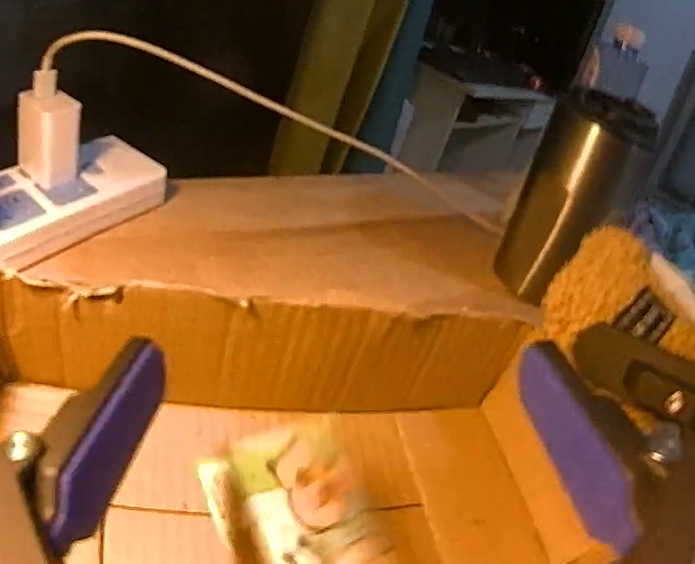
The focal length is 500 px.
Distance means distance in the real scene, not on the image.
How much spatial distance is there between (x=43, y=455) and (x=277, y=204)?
0.330 metres

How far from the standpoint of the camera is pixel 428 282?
14.37 inches

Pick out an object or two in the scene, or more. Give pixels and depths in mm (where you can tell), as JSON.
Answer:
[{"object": "small printed packet", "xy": [310, 532]}, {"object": "box", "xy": [262, 339], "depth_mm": 203}, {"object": "power strip", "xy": [37, 211], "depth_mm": 250}]

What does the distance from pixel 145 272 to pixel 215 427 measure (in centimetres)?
11.7

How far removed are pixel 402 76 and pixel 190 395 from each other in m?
0.922

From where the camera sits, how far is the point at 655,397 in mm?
115

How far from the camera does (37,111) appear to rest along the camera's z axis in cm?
23.8

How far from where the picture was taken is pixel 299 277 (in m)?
0.326

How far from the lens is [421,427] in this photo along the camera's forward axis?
0.823ft

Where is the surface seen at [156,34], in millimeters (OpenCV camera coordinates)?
(-290, -367, 633)

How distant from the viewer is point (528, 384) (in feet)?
0.365

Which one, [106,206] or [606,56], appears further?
[606,56]

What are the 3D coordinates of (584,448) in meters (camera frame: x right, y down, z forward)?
(0.046, 0.034, 0.085)

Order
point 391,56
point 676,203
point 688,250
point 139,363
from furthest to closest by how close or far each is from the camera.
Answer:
point 676,203
point 688,250
point 391,56
point 139,363

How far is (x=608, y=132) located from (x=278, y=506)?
294 millimetres

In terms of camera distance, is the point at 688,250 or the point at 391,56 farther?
the point at 688,250

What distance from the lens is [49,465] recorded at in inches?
2.72

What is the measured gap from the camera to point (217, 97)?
2.636ft
